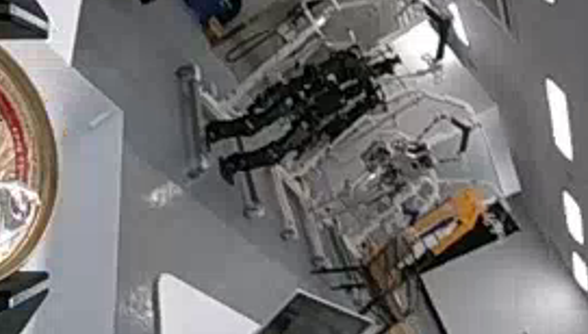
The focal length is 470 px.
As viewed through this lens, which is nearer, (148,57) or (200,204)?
(200,204)

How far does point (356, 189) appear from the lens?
4.068 meters

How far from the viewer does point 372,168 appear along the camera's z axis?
395.1cm

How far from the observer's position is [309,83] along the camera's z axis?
296.2 centimetres

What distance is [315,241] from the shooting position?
4.331m

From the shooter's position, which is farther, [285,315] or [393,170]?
[393,170]

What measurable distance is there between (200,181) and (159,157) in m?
0.400

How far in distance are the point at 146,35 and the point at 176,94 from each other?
515 mm

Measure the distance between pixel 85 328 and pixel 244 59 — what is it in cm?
465.4

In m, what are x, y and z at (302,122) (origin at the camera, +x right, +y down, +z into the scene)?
(0.047, -0.285, 3.011)

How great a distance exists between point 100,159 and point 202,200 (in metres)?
2.422

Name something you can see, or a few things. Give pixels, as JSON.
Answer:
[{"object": "round gold-rimmed metal can", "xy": [18, 122]}]

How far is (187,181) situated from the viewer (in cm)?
280.4

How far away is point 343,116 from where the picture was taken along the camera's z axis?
3091 mm

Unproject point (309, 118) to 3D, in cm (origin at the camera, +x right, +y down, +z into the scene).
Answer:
(8.8, -31.1, 299.9)

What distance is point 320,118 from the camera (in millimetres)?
3014

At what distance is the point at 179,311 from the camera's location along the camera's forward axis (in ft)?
2.498

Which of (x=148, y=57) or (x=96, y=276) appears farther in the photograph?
(x=148, y=57)
